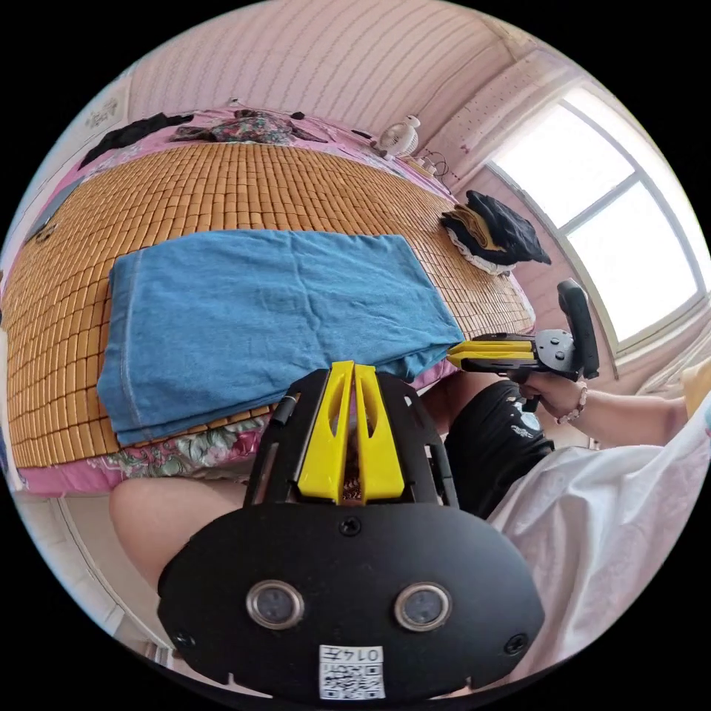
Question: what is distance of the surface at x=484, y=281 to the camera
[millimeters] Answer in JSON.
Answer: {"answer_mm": 598}

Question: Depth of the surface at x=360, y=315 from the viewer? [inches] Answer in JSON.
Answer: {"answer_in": 11.4}

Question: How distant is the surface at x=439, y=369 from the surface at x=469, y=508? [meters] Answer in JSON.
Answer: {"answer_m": 0.241}

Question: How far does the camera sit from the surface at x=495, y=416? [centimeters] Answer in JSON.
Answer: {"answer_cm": 29.9}

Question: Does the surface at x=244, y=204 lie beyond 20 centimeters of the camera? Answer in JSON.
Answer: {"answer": true}

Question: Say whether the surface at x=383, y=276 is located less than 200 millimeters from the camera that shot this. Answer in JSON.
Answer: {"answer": false}

